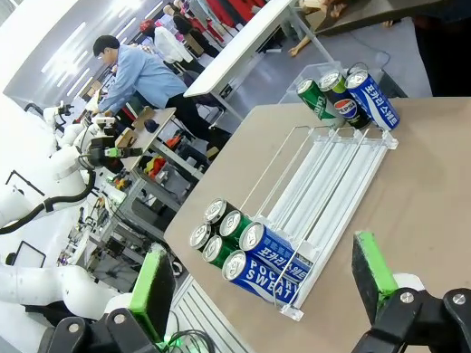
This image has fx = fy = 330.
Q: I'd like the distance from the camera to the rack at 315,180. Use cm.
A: 70 cm or so.
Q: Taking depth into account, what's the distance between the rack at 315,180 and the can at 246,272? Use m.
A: That's roughly 0.29 m.
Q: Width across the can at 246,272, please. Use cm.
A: My estimate is 5 cm.
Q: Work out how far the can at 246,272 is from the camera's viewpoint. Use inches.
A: Looks like 18 in.
